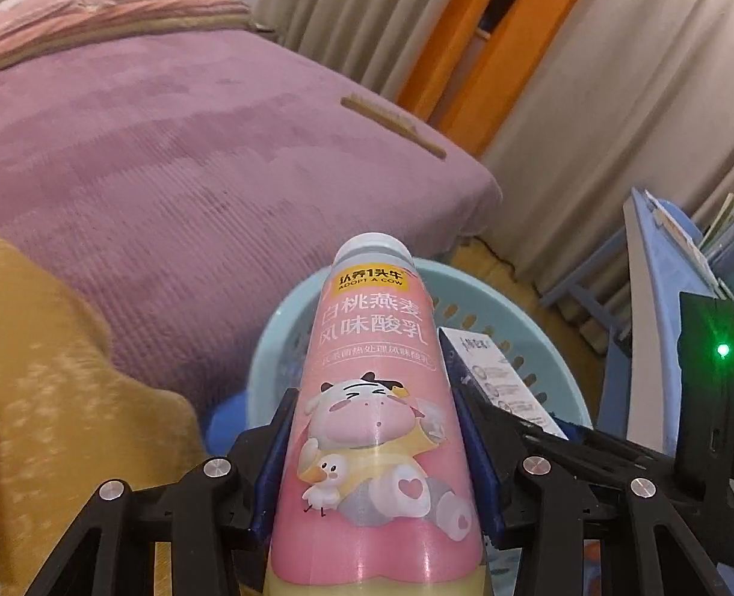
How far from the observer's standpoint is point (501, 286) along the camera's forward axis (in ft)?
5.36

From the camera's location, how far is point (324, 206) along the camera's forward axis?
60.2 centimetres

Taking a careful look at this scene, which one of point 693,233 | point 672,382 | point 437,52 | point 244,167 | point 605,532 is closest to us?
point 605,532

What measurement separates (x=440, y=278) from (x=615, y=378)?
1.45 m

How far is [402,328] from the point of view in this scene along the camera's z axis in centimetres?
11.1

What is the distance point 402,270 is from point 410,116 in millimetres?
1153

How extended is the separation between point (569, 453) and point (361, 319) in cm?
9.2

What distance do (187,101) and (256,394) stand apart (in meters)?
0.81

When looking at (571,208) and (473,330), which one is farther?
(571,208)

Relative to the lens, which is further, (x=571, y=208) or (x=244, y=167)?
(x=571, y=208)

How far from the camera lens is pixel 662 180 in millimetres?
1111

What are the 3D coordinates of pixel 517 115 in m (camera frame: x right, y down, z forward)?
(0.647, -0.800, 1.382)

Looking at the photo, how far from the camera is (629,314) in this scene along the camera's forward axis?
1432mm

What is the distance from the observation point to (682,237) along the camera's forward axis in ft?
2.85

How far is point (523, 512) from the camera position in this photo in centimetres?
6.2

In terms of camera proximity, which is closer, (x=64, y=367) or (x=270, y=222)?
(x=64, y=367)

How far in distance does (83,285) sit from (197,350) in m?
0.17

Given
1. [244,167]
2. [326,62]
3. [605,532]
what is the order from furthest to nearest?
[326,62], [244,167], [605,532]

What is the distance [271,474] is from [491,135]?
1740 mm

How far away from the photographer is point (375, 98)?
113.4cm

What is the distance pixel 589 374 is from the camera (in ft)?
4.84

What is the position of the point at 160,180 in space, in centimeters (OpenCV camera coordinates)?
(-32.6, -18.7, 50.0)

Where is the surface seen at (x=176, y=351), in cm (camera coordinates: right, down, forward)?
(-20.5, 5.6, 35.8)
